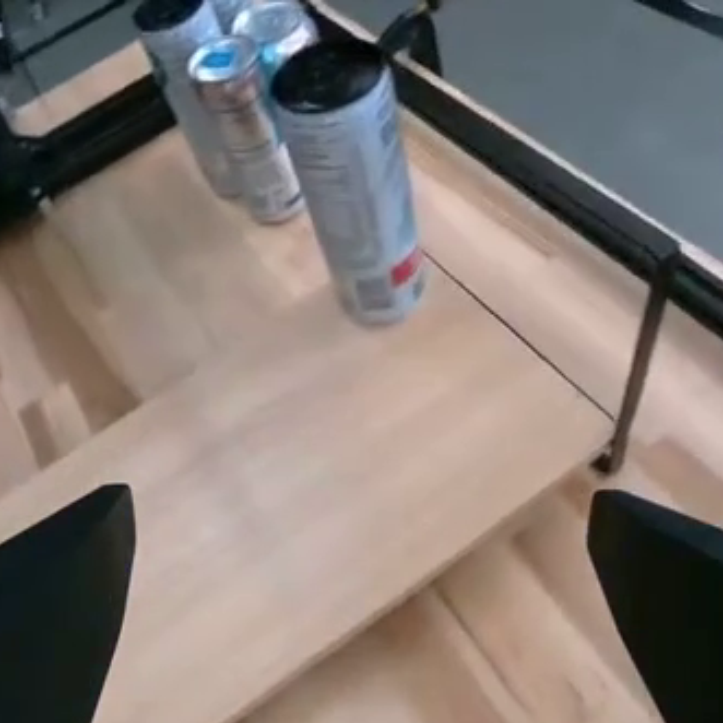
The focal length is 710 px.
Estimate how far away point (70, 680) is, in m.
0.082
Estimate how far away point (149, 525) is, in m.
0.401
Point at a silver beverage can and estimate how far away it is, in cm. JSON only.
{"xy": [223, 66], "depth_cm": 47.7}
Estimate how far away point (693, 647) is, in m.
0.082
